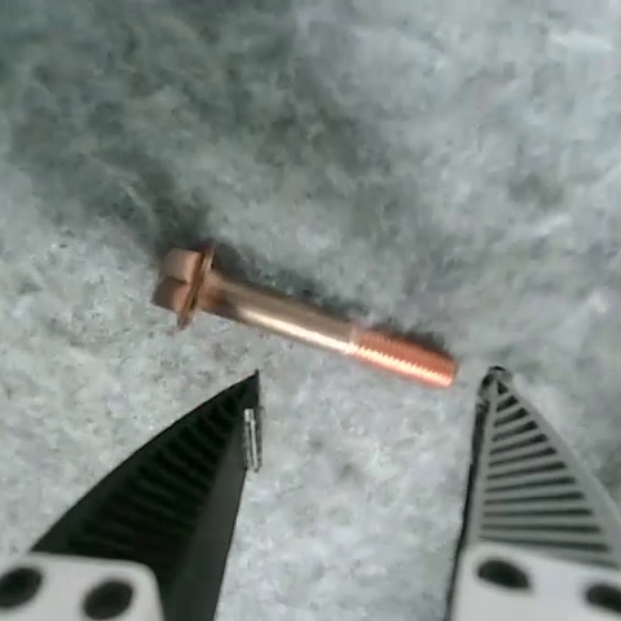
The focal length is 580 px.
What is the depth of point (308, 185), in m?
0.130
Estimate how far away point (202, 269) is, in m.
0.127
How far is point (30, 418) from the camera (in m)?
0.148
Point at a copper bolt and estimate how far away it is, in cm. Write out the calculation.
Position in the image: (299, 321)
Opposite edges: (159, 278), (415, 338)
Apparent size = sqrt((415 - 159)**2 + (338 - 278)**2) = 263 px
Physical size ~ 6.4 cm
Depth = focal length * physical size / apparent size = 580 * 6.4 / 263 = 14.1 cm
